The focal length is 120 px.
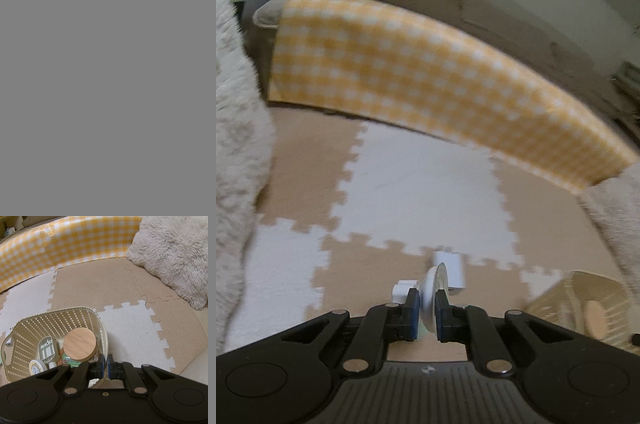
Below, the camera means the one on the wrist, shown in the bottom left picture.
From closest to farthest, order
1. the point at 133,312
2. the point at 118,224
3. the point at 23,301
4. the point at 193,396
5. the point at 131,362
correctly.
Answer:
1. the point at 193,396
2. the point at 131,362
3. the point at 133,312
4. the point at 118,224
5. the point at 23,301

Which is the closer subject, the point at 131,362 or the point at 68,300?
the point at 131,362

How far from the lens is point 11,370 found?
0.165 m

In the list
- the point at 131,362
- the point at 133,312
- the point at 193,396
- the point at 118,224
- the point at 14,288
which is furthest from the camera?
the point at 14,288

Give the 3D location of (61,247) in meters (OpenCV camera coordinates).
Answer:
(-0.170, -0.290, 0.385)

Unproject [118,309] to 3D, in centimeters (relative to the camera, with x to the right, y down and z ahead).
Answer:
(3.8, -2.8, 31.4)

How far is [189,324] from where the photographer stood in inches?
10.53

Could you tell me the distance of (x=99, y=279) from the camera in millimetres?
393

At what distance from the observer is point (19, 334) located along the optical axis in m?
0.212

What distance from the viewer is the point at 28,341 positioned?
0.236 meters

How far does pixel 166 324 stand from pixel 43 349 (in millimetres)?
313

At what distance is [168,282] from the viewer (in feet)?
1.084

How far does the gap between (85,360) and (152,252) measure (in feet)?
1.198

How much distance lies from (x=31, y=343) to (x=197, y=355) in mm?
408

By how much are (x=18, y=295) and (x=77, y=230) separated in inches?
14.50

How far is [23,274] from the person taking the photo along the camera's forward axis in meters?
0.442

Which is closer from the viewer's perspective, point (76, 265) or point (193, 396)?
point (193, 396)

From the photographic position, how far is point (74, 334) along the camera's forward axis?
231 mm

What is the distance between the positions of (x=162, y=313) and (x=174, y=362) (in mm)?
133

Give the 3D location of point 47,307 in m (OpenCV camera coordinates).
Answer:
(-0.181, -0.044, 0.351)

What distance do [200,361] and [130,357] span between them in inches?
6.37

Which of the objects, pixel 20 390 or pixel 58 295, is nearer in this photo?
pixel 20 390

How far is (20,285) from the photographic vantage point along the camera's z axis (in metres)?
0.466
